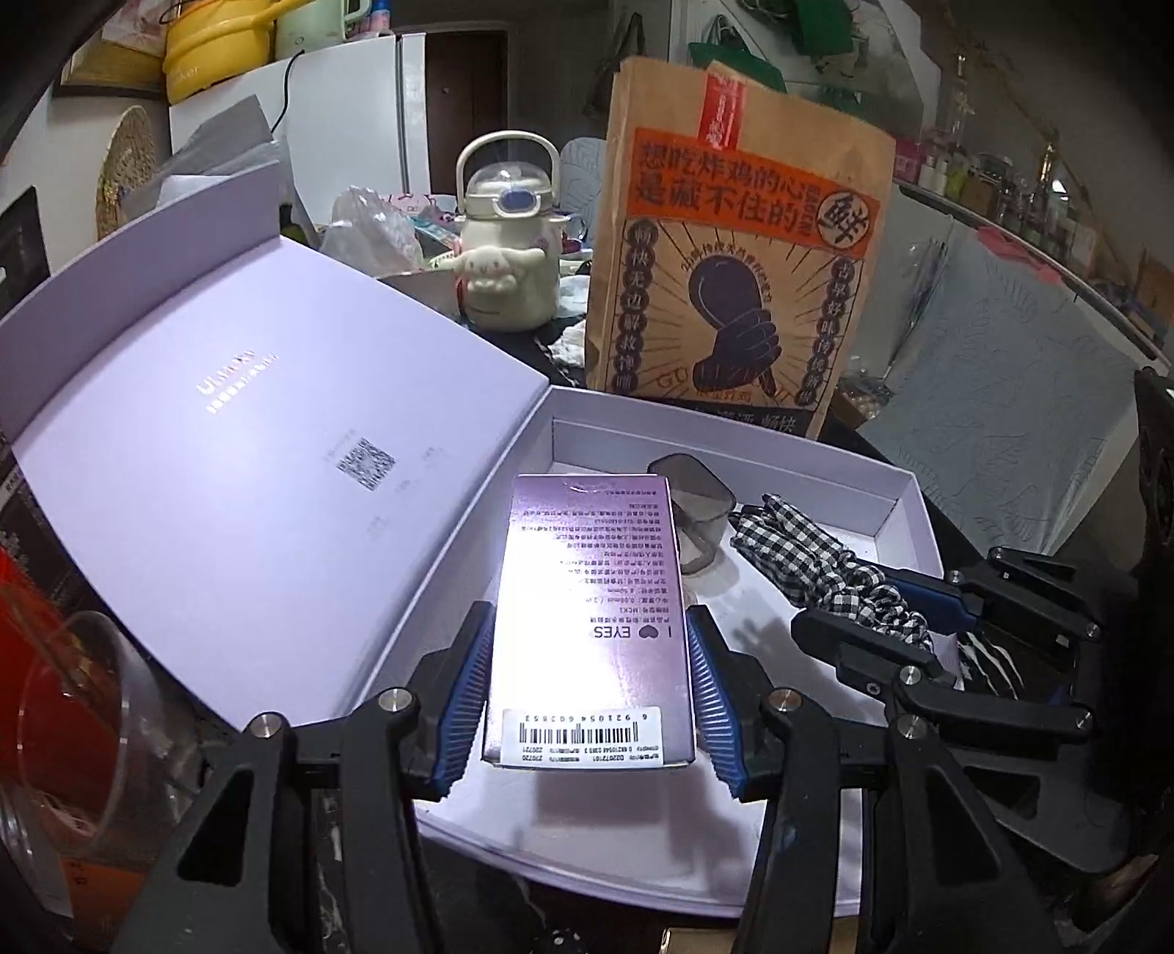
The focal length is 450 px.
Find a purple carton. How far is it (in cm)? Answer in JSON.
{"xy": [588, 684], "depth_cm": 10.1}
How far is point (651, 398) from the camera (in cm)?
25.2
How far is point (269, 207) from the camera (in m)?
0.190
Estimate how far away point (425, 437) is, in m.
0.186
